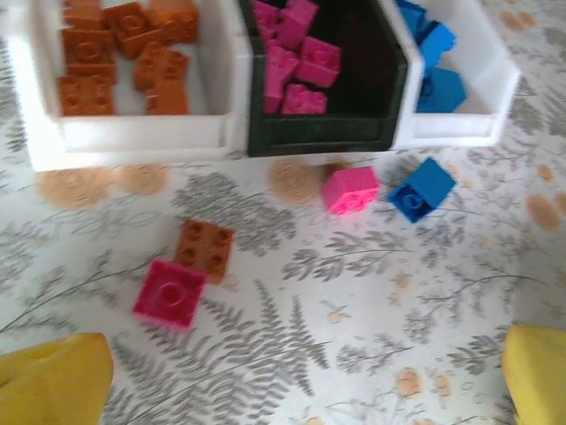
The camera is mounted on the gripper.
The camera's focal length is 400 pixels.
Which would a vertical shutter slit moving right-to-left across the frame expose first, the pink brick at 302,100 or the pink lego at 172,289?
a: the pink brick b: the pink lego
a: the pink brick
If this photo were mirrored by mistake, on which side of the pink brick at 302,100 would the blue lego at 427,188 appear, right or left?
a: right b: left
b: left
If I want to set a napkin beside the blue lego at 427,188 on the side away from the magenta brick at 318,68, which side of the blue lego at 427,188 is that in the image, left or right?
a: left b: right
b: right
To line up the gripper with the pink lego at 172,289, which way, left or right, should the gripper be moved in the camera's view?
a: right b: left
b: left
